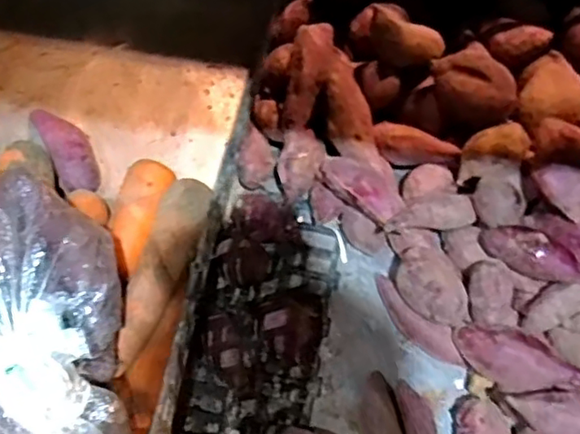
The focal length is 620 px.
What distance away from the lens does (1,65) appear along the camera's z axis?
2.050 feet

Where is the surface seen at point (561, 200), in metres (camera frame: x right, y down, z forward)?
(0.202, -0.009, 0.527)

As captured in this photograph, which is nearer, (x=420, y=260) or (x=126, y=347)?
(x=126, y=347)

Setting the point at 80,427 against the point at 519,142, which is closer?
the point at 80,427

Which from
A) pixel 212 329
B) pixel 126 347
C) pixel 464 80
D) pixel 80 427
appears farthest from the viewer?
pixel 464 80

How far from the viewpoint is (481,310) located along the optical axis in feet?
1.734

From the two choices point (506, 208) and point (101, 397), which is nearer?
point (101, 397)

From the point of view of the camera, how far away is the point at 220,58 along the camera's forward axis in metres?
0.778

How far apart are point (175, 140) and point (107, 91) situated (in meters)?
0.092

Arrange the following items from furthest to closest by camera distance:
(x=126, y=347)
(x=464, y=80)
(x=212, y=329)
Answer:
(x=464, y=80)
(x=212, y=329)
(x=126, y=347)

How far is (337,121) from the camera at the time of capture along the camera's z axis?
56.1 centimetres

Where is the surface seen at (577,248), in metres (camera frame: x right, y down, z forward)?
(0.219, 0.028, 0.534)

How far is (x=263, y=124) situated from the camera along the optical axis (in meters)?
0.584

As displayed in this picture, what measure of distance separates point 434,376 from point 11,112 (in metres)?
0.472

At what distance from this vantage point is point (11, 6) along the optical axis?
2.251ft

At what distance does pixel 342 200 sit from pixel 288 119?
84 mm

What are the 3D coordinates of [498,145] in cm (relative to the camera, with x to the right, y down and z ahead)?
(15.6, -5.1, 53.2)

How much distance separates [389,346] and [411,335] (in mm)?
21

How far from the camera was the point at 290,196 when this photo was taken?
56.3 cm

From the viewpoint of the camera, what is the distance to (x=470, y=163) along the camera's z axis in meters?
0.545

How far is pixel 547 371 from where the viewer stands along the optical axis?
1.608ft

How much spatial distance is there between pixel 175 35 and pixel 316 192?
0.318 metres

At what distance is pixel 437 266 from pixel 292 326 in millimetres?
123
